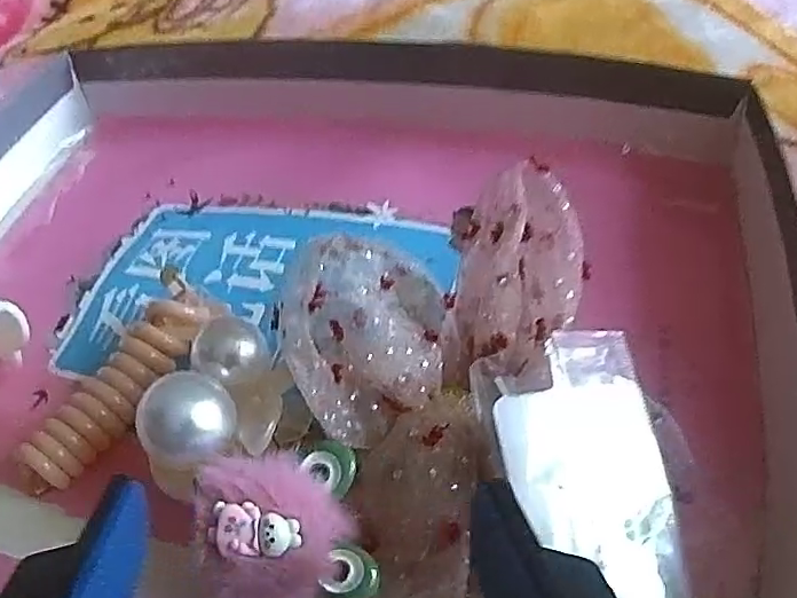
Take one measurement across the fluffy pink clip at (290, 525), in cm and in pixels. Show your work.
Physical span ≈ 3.2 cm
Endpoints: (196, 557), (346, 507)
Span in pixels = √((346 − 196)² + (557 − 507)²) = 158 px
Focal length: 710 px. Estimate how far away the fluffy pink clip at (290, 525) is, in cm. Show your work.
Depth = focal length × physical span ÷ span in pixels = 710 × 3.2 ÷ 158 = 14.4 cm
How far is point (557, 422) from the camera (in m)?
0.142
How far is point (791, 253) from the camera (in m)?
0.161
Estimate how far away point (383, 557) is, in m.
0.142
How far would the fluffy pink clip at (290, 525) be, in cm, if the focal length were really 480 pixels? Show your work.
Depth = focal length × physical span ÷ span in pixels = 480 × 3.2 ÷ 158 = 9.7 cm
